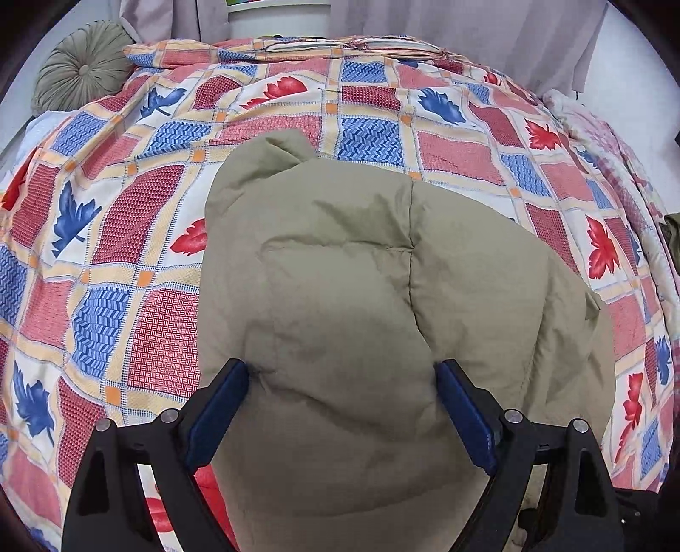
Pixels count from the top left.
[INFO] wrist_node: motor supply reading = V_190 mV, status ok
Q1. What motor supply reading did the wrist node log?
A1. V_190 mV

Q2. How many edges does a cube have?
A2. Twelve edges

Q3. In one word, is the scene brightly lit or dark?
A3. Bright

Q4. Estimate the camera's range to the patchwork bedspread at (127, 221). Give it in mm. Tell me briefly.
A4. 233 mm from the camera.

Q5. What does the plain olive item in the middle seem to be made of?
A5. It seems to be made of a smooth, crinkly woven fabric.

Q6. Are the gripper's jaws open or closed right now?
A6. They are open

